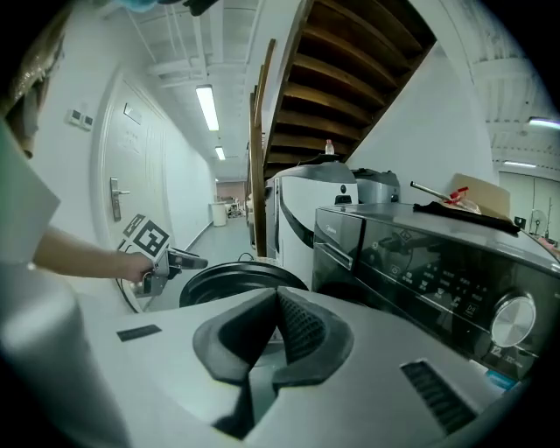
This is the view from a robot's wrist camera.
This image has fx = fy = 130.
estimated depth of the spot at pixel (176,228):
1.80 meters
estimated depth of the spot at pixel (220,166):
3.59 meters
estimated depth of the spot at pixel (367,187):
1.02 meters
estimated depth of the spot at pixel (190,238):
2.28 meters
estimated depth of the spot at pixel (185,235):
2.12 meters
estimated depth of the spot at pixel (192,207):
2.52 meters
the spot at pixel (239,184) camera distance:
3.87 meters
